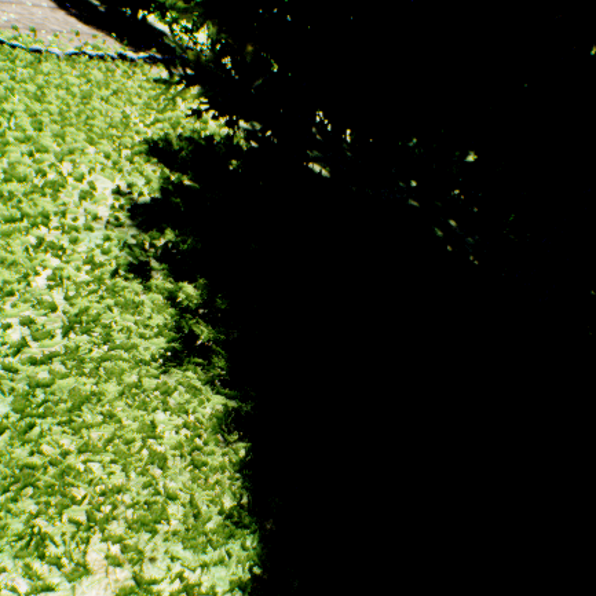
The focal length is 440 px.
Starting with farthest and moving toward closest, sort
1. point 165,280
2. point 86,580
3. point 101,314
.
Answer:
1. point 165,280
2. point 101,314
3. point 86,580

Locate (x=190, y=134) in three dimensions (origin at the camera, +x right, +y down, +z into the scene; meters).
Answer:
(-1.58, -2.33, 6.73)

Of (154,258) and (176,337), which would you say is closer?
(176,337)

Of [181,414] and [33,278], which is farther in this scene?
[33,278]

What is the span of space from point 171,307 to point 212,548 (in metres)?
2.07

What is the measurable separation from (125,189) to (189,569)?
4160 mm

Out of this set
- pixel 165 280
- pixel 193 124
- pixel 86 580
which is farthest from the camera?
pixel 193 124

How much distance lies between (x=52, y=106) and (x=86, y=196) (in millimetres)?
2116

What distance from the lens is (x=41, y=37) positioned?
26.3 ft

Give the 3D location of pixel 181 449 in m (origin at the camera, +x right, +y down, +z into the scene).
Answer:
(-0.77, 0.99, 2.77)

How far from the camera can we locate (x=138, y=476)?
2.57m

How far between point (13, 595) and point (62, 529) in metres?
0.33

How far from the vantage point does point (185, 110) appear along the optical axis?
25.0 ft

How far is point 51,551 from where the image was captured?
2087mm

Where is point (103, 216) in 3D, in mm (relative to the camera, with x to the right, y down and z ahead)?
(-1978, -789, 4602)

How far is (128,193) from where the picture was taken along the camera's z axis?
506 cm

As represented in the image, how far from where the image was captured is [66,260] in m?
3.85

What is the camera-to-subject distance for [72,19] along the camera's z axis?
9391mm

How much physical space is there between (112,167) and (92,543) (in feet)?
13.9

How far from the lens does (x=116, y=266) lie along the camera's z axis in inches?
160

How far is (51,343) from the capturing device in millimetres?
3109

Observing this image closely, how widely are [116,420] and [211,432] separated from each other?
2.02 feet

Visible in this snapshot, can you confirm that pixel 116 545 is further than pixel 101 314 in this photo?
No
